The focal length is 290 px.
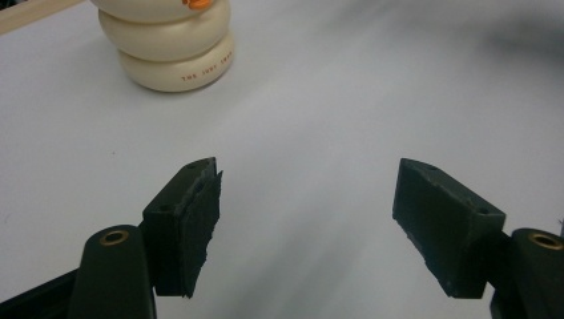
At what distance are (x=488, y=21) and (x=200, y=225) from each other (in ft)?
1.365

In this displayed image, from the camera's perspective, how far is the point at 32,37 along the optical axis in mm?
294

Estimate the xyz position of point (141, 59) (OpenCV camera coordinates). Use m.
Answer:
(-0.110, -0.079, 0.225)

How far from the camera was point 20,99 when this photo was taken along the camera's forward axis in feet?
0.811

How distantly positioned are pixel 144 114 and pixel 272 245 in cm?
15.4

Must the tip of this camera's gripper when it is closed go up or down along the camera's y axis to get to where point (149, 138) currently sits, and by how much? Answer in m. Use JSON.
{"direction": "up", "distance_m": 0.024}

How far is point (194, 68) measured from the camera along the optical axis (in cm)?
23.6

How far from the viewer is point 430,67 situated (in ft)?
0.957

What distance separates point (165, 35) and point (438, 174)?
0.202 meters

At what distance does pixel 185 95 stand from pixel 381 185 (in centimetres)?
18.2

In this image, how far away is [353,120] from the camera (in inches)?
9.78

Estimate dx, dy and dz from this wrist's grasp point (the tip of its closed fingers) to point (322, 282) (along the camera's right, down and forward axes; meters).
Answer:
(0.015, 0.067, 0.062)

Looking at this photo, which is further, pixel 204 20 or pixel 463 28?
pixel 463 28

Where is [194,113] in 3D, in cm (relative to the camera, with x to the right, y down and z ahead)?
(-7.4, -3.9, 24.5)

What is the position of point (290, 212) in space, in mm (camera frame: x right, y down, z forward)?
(6, 36, 200)

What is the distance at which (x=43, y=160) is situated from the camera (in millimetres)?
215

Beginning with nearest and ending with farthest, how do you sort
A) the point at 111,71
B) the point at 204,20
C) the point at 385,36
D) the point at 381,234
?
1. the point at 381,234
2. the point at 204,20
3. the point at 111,71
4. the point at 385,36

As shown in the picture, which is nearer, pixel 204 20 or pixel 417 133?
pixel 204 20

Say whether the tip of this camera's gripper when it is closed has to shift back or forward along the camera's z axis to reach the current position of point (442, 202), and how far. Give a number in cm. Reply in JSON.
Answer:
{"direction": "back", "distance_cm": 3.6}

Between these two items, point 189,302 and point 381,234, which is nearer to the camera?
point 189,302

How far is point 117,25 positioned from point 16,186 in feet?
0.441

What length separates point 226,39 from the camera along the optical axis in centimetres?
25.2

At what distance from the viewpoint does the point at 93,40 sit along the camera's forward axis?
294 millimetres

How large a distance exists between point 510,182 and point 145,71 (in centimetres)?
30.0

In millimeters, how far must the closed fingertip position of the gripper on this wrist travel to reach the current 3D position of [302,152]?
115

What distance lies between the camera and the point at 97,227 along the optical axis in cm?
18.8

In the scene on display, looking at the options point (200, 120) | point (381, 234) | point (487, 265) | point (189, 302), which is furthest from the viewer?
point (200, 120)
